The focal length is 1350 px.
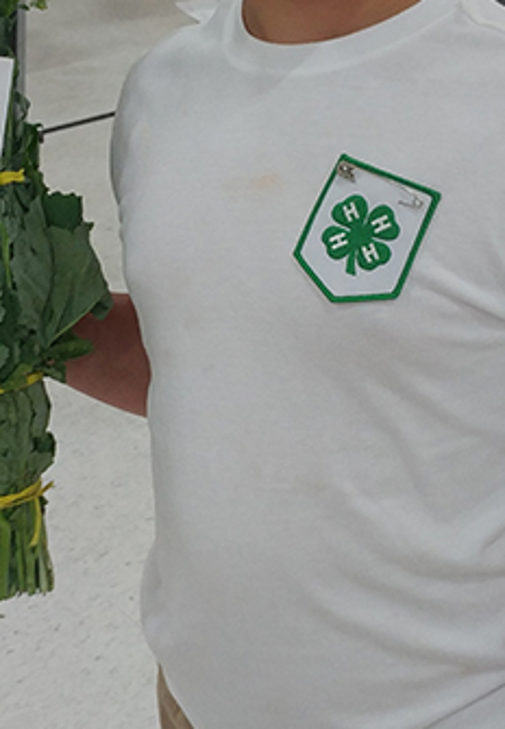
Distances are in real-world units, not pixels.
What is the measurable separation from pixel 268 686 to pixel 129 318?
322 millimetres

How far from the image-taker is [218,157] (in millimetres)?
836

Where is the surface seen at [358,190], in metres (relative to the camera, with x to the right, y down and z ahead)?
(0.06, -0.10, 0.78)

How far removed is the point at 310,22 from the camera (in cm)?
82

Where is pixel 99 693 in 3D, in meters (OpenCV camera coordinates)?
(-0.22, 0.48, 2.02)

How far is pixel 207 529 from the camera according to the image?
0.88 meters

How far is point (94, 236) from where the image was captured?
323cm

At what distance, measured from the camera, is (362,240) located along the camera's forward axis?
0.78m

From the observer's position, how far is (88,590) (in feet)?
7.31

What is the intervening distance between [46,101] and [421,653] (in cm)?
378

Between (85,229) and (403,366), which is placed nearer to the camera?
(403,366)

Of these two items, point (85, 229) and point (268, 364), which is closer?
point (268, 364)

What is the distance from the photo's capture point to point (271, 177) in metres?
0.82

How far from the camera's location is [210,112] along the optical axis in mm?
853

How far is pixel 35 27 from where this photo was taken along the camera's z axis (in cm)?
532

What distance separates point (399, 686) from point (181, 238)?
308mm

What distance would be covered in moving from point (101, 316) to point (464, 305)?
33 cm

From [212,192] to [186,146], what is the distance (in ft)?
0.15

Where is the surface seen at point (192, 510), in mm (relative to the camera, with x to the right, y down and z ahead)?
(-39, 93, 885)

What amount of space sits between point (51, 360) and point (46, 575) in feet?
0.79

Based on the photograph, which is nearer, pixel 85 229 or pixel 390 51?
pixel 390 51
